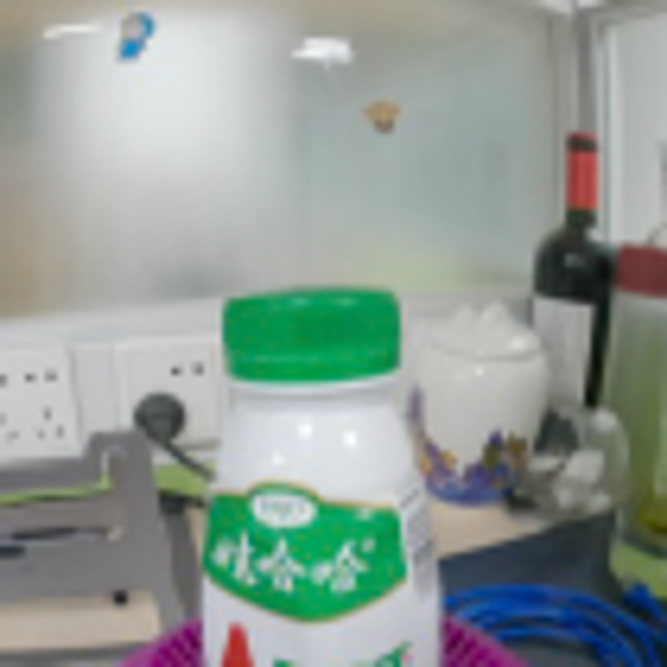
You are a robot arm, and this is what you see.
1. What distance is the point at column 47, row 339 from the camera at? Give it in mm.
358 mm.
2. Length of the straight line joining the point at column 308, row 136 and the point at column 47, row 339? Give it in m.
0.24 m.
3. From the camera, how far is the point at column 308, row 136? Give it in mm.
409 mm.
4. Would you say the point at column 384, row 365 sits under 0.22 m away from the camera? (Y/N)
Y.
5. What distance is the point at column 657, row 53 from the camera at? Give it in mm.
360 mm.
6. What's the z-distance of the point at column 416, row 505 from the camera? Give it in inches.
4 in.
